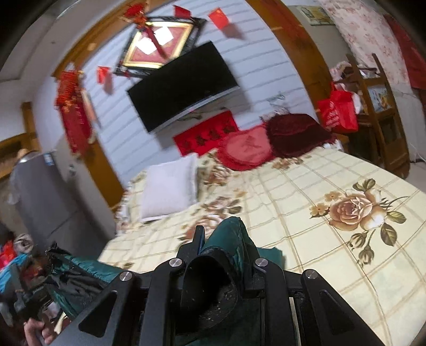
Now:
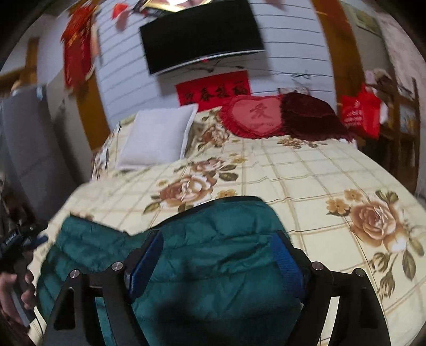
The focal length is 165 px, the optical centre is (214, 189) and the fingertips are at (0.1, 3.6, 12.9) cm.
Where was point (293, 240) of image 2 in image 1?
[285, 243]
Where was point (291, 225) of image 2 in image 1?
[283, 234]
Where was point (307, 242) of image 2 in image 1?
[295, 242]
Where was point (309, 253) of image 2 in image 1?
[297, 249]
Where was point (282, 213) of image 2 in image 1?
[276, 227]
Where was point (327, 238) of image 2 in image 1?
[311, 235]
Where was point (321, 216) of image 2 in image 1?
[305, 221]
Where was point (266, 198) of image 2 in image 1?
[263, 219]
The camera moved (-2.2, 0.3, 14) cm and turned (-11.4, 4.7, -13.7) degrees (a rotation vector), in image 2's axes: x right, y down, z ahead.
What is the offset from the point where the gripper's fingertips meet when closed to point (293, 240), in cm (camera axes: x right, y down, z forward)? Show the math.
Match in image 1: (285, 243)
Lens distortion: too large to triangulate
Estimated depth: about 25.3 cm
Right of the camera: about 13.8 cm
Down from the camera: about 8.8 cm
Offset = (right, down, depth) - fingertips = (13.8, 8.8, 25.3) - (0.1, 3.6, 12.9) = (13.7, 5.2, 12.4) cm
Between the fingers? no
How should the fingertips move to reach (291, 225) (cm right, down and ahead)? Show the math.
Match in image 1: (283, 234)
Lens distortion: small
Without the rotation = (283, 234) rotated by (11.4, -4.7, 13.7) degrees = (257, 212)
Shift in x = 257 - 291 = -34 px
Pixels from centre = 257 - 214 = 43 px
Depth = (focal length * move right - pixels from centre * move ahead) / shift = (165 * (-2.2) - 43 * 14) / (-34) = (-363 - 602) / (-34) = -965 / (-34) = 28.4 cm
Right of the camera: about 14.6 cm
Down from the camera: about 6.9 cm
Offset = (right, down, depth) - fingertips = (14.6, 6.9, 28.4) - (0.1, 3.6, 12.9) = (14.5, 3.3, 15.5) cm
Between the fingers? no
